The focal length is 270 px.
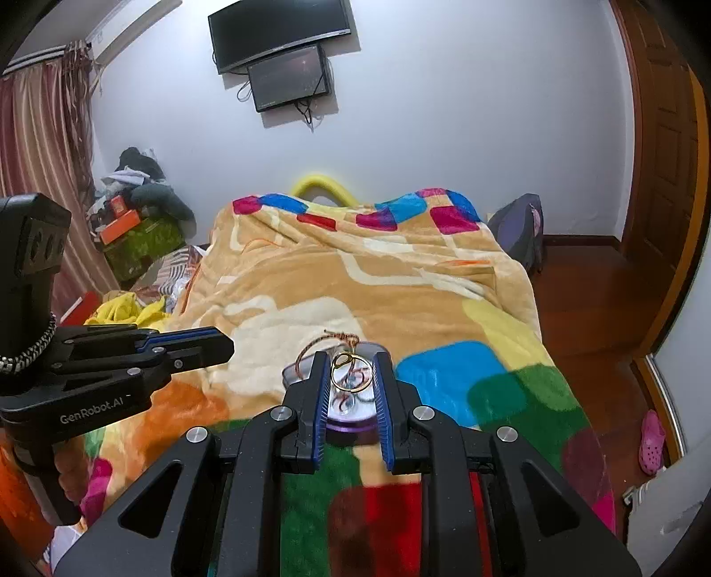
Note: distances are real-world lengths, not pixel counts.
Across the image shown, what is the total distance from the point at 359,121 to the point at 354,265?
1.118 metres

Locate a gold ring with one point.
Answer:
(349, 377)

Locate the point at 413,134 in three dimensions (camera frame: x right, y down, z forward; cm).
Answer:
(33.7, -79.0, 117.5)

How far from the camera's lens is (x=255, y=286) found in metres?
0.413

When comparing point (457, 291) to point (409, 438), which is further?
point (457, 291)

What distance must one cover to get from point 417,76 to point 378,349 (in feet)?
4.439

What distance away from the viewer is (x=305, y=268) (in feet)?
1.350

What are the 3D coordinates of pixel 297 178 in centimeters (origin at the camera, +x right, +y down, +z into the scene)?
(-26.9, -63.3, 139.9)

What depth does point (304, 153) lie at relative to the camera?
1312mm

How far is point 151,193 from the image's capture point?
4.235ft

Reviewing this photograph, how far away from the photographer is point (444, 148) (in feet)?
3.912

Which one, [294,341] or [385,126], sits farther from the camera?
[385,126]

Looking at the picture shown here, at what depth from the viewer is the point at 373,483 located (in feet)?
0.537

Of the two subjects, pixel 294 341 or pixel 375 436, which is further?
pixel 294 341

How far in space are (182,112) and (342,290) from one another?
1676mm

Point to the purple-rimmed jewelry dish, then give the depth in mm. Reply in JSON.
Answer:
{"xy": [351, 423], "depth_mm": 182}

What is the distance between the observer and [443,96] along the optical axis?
3.359 ft

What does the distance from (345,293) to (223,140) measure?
1452 mm

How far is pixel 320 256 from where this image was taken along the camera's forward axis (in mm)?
433

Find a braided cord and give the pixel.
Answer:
[305, 350]
